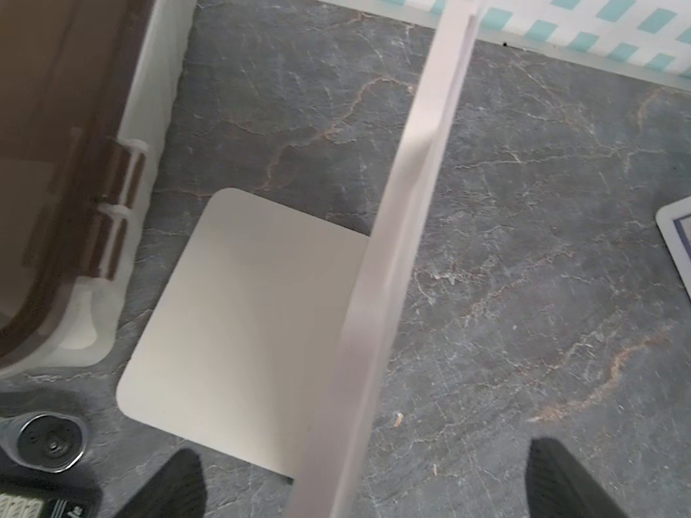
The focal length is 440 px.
After going 6 inches forward, am I still short of the ratchet at (47, 437)?
A. Yes B. No
B. No

After going 5 inches forward, am I still short of the thin white narrow rack at (422, 146)?
A. No B. Yes
A. No

In the wrist image, what vertical offset does the thin white narrow rack at (422, 146) have from the end effector's pointing axis?
A. up by 2.1 inches B. down by 2.1 inches
A. up by 2.1 inches

The ratchet at (47, 437) is on the left or the right of the end effector?
A. right B. left
B. left

Relative to where the hand is now, is the thin white narrow rack at (422, 146) left or right?
A. right B. left
A. right

